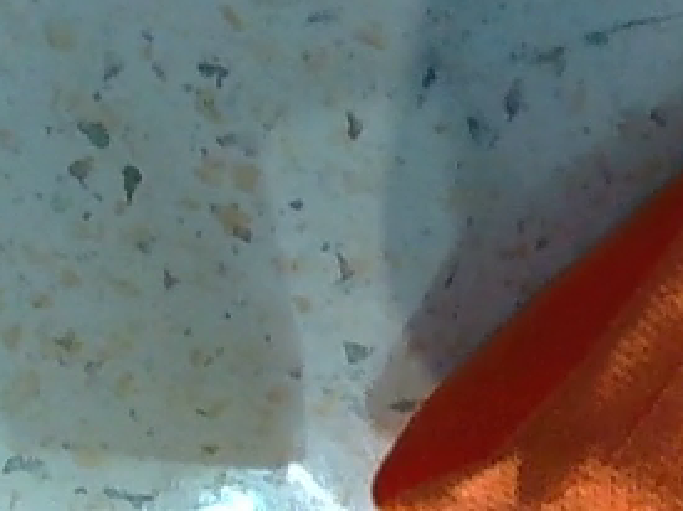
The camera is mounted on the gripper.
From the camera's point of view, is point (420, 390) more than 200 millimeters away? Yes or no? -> no
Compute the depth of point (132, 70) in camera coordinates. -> 85 millimeters or so.
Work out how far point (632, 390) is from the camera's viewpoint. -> About 92 millimeters.
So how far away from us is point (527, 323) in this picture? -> Its depth is about 97 millimeters.
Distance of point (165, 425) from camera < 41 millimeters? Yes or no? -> no
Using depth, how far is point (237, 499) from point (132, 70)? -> About 47 millimeters.
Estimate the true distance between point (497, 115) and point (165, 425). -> It comes to 46 millimeters.
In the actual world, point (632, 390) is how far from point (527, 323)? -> Around 12 millimeters, point to point.
